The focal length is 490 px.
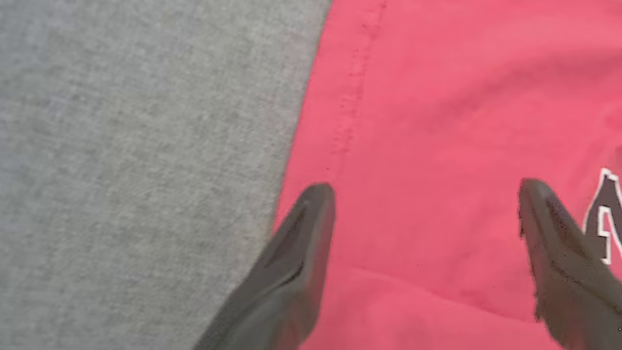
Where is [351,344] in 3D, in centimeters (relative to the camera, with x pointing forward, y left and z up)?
(13.9, -1.1, -4.8)

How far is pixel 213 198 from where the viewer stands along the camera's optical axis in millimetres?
137

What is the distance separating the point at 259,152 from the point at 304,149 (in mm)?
13

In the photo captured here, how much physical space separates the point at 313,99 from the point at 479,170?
7.0 centimetres

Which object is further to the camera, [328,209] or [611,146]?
[611,146]

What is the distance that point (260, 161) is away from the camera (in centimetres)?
14.2

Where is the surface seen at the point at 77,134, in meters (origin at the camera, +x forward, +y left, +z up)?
(0.125, 0.052, 0.010)

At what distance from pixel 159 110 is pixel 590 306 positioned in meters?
0.109

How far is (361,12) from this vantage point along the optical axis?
15.8cm

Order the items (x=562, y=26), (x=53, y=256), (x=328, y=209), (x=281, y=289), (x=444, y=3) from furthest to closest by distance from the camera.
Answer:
(x=562, y=26), (x=444, y=3), (x=53, y=256), (x=328, y=209), (x=281, y=289)

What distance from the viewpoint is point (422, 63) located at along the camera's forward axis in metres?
0.166

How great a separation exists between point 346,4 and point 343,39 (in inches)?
0.47

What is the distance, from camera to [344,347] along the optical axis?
0.454ft

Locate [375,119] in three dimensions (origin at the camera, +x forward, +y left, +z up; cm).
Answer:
(15.7, -2.1, 1.8)

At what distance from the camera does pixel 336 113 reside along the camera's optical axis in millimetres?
152

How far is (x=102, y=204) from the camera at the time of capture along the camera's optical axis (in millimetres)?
126

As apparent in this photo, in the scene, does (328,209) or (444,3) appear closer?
(328,209)

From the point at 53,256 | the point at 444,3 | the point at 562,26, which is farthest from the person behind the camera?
the point at 562,26

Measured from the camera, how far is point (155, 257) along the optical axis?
0.426 ft

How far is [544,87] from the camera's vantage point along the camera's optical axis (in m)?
0.193

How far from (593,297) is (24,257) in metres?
0.116

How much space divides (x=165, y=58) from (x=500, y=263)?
0.131m

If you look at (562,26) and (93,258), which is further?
(562,26)
